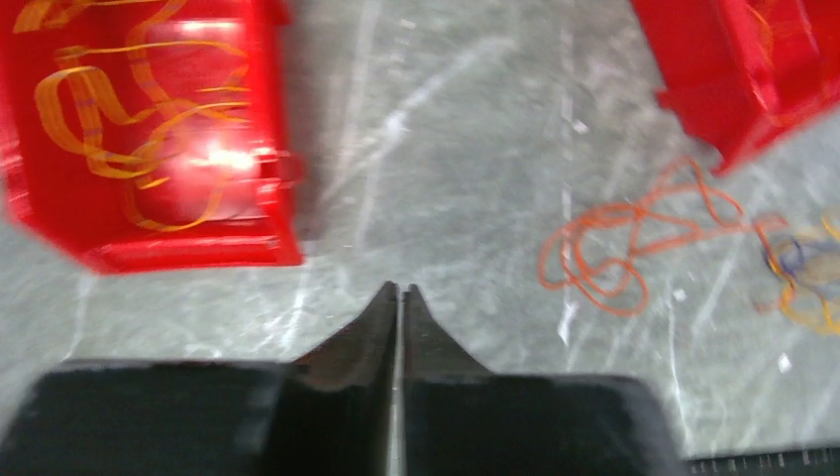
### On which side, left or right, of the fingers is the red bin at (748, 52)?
right

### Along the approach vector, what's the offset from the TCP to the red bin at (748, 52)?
11.7 centimeters

